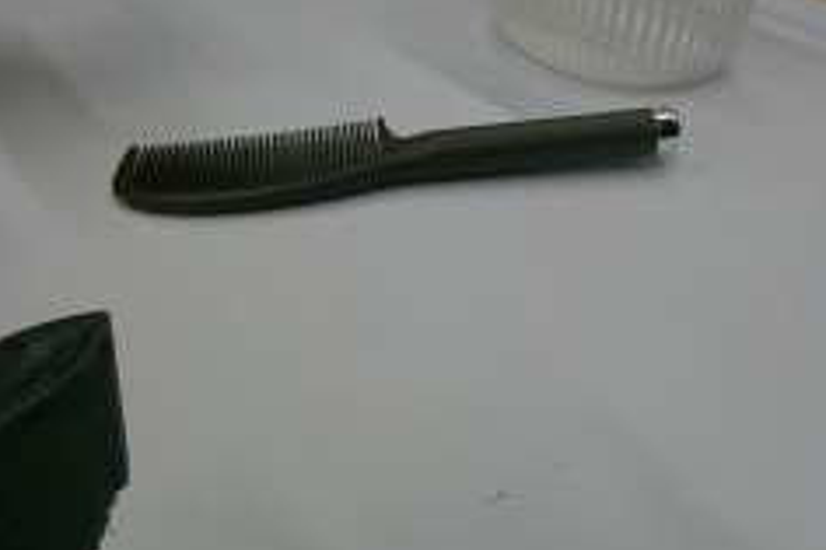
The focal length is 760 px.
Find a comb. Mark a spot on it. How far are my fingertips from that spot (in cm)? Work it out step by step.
Where the fingertips would meet: pixel (485, 338), depth ≈ 11.2 cm
Comb: pixel (295, 166), depth ≈ 29.1 cm
Forward = object depth − fingertip depth = 29.1 − 11.2 = 17.9 cm
Right of the fingertips ≈ -5.8 cm
Down from the fingertips ≈ -5.5 cm
Distance = √(forward² + right² + down²) = √(17.9² + (-5.8)² + (-5.5)²) = 19.6 cm
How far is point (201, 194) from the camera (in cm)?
27.7
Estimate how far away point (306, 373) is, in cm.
21.7
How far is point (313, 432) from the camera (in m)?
0.200
